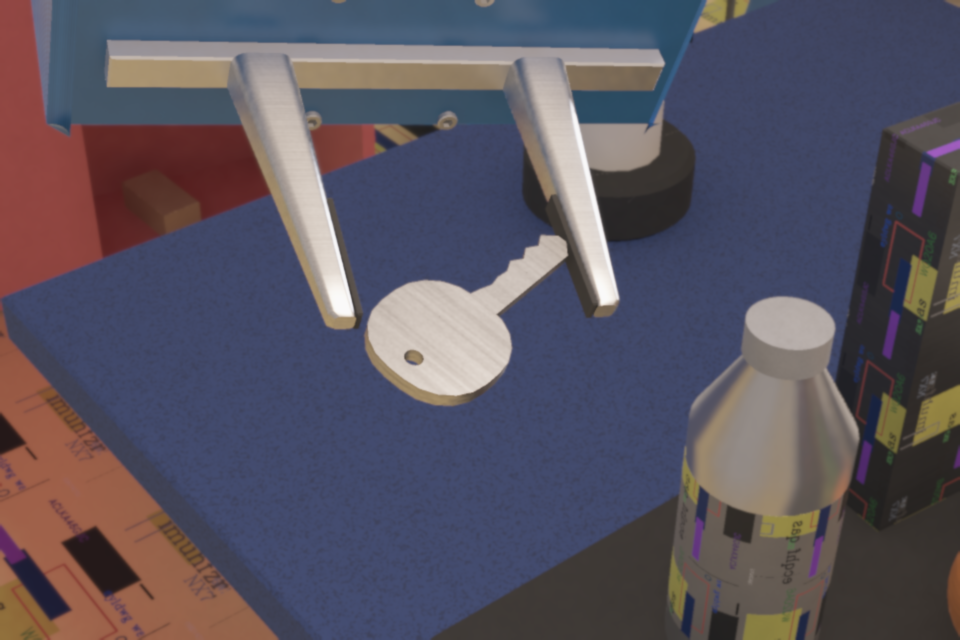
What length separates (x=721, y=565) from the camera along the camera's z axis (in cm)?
56.9

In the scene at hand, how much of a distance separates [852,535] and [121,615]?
1049 mm

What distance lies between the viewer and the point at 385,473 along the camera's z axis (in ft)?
2.290

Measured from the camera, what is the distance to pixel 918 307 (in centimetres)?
60.4

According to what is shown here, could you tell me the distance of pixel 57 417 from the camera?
1.801 metres

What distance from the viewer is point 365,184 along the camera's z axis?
0.891m

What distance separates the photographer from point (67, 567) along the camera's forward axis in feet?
5.289

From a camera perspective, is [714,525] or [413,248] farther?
[413,248]

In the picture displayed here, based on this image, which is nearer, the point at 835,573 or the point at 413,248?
the point at 835,573

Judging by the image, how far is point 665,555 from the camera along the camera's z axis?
25.93 inches

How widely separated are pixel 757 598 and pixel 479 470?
0.547ft

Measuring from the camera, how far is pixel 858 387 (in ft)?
2.134

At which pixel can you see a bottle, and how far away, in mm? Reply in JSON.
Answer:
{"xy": [763, 485], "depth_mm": 540}

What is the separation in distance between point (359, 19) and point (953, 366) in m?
0.365

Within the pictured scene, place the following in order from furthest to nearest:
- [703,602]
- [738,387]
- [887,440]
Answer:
[887,440]
[703,602]
[738,387]

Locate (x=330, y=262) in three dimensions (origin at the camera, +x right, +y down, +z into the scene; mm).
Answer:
(-30, -12, 314)

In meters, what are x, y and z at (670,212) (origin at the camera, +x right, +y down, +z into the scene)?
(0.103, -0.058, 0.845)

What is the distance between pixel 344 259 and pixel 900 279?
0.348 m
